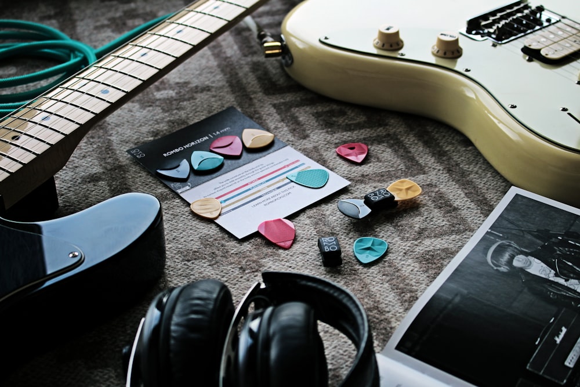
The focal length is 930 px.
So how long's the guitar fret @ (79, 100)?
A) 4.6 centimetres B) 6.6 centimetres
A
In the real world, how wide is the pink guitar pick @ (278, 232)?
2.6 centimetres.
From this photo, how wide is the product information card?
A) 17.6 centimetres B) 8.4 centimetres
B
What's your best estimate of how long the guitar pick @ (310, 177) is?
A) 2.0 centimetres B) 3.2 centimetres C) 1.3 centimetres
B
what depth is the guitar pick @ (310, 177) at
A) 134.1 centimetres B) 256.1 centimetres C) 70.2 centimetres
C
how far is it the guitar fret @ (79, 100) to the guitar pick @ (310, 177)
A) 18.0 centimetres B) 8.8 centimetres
A
